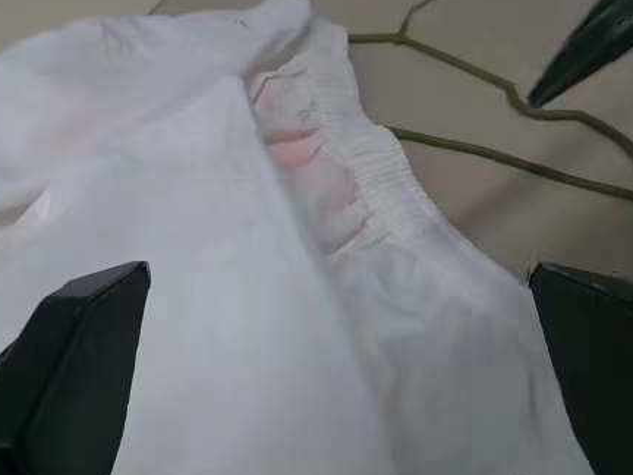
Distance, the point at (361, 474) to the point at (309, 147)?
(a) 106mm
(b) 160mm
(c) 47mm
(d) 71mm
b
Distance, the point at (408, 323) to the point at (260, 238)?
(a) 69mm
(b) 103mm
a
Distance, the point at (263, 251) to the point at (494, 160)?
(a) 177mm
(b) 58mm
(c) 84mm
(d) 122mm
d
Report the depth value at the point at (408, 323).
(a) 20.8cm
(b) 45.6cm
a
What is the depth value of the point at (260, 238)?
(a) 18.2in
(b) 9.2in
b
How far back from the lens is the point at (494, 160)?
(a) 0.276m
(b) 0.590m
a
